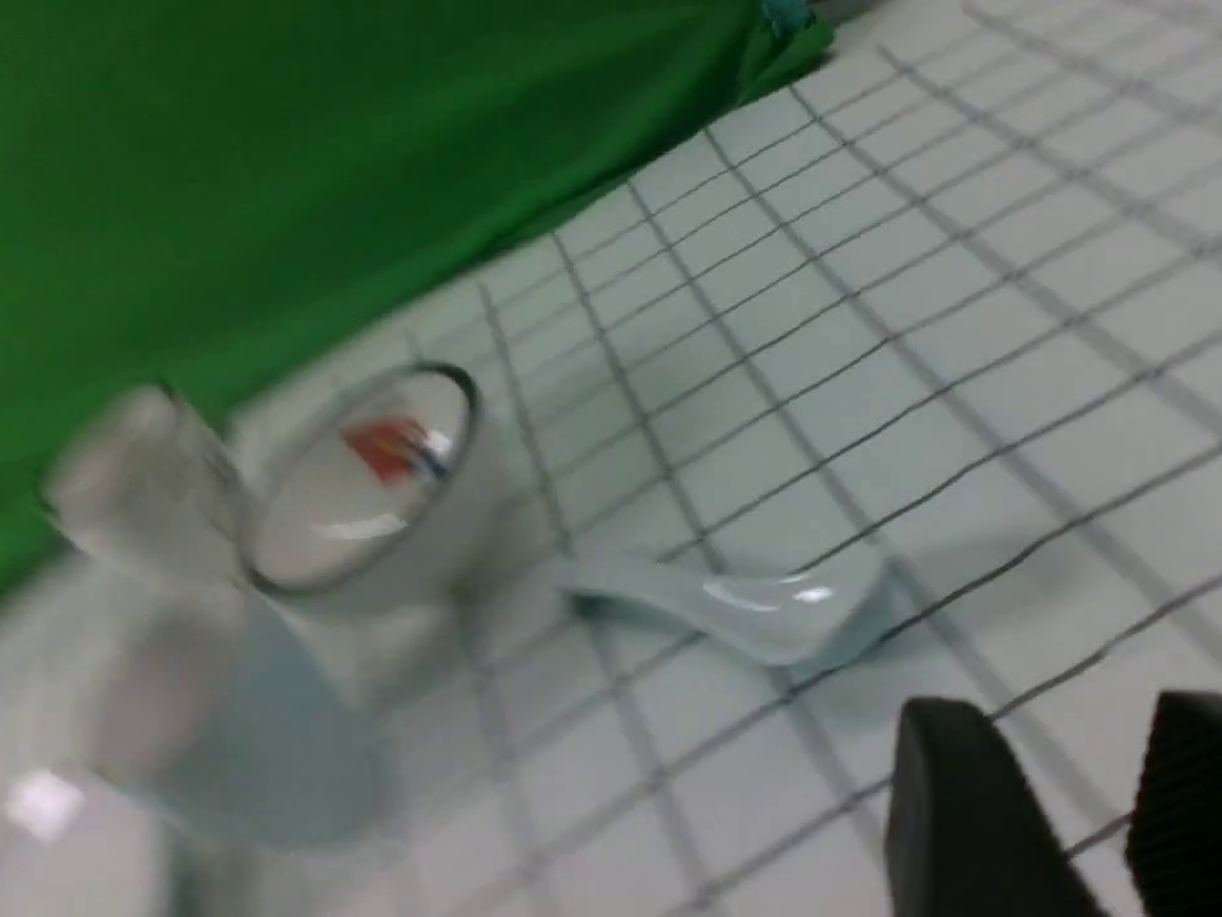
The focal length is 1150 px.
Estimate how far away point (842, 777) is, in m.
0.302
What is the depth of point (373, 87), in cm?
60.1
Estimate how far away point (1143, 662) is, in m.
0.279
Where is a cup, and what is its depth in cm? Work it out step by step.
Location: (143, 494)
Edges: (103, 563), (221, 444)
Span in pixels = sqrt((221 - 103)**2 + (563 - 444)**2) = 168 px
Physical span ~ 7.1 cm
Distance from the camera = focal length * physical span / span in pixels = 1150 * 7.1 / 168 = 48.6 cm
